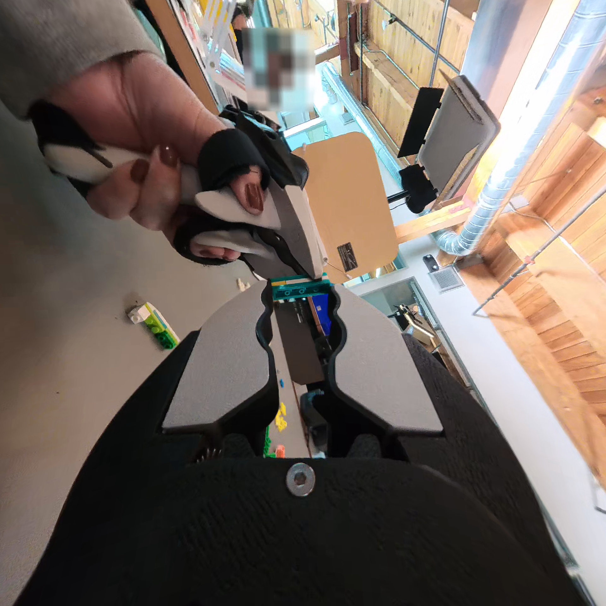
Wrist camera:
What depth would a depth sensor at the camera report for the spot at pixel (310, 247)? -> 0.14 meters
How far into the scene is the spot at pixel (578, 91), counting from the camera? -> 1.59 meters
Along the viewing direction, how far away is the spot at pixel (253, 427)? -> 0.07 meters
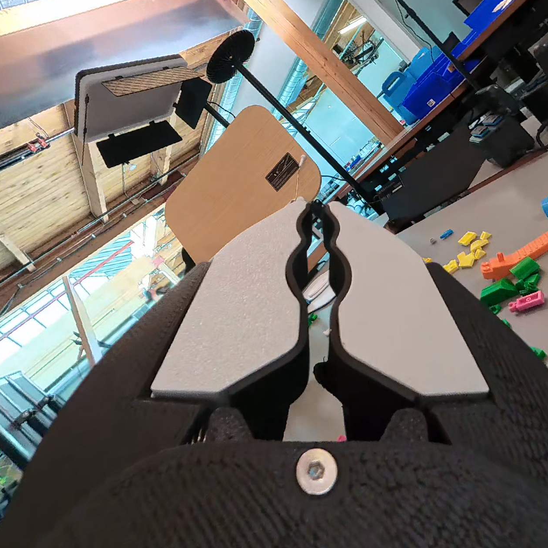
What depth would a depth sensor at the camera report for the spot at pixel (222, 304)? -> 0.09 meters
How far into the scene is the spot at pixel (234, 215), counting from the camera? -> 0.73 meters
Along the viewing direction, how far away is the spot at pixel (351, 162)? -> 4.52 meters
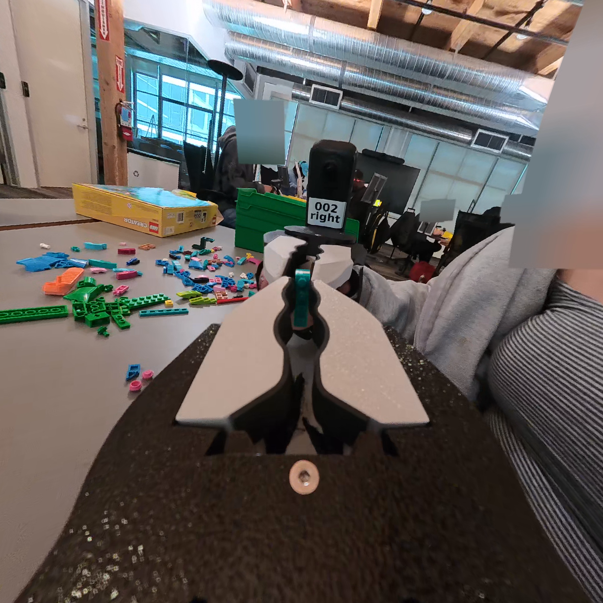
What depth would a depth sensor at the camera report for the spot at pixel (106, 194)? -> 0.50 meters
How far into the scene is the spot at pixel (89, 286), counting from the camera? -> 0.29 meters
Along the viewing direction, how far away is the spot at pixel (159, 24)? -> 3.53 meters
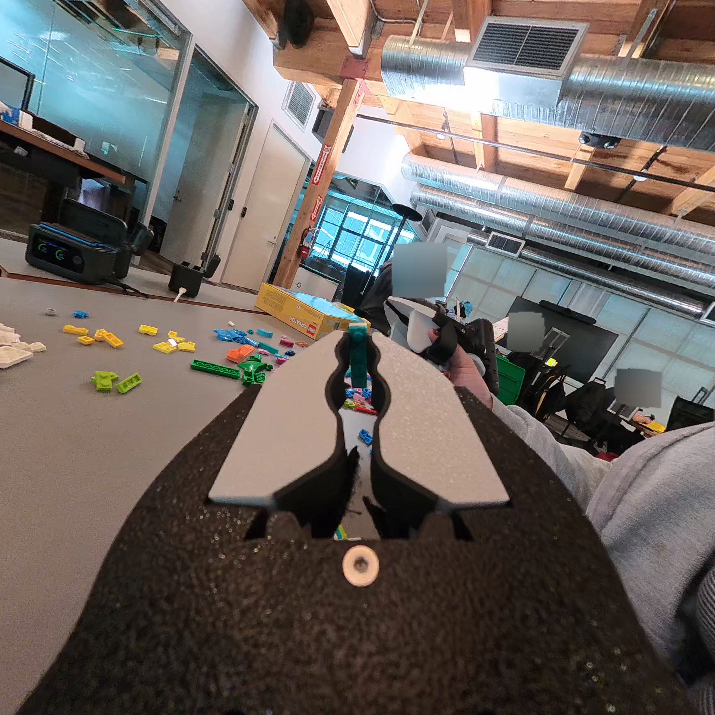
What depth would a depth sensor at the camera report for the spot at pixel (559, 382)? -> 3.33 meters
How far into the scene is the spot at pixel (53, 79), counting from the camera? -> 2.48 meters
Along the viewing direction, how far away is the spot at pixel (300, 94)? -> 4.27 meters
